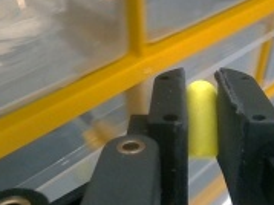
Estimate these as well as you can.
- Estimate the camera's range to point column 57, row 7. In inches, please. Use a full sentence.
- The range from the camera to point column 57, row 7 is 5.2 inches.
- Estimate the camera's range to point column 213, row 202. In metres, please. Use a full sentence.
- The depth of point column 213, row 202 is 0.333 metres.
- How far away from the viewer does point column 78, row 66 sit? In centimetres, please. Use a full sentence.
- The distance from the camera to point column 78, row 66 is 14.8 centimetres.
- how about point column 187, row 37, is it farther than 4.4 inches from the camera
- yes
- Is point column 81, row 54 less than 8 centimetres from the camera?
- no
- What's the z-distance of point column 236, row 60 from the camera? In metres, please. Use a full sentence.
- From where the picture was taken, point column 236, row 60 is about 0.222 metres away.
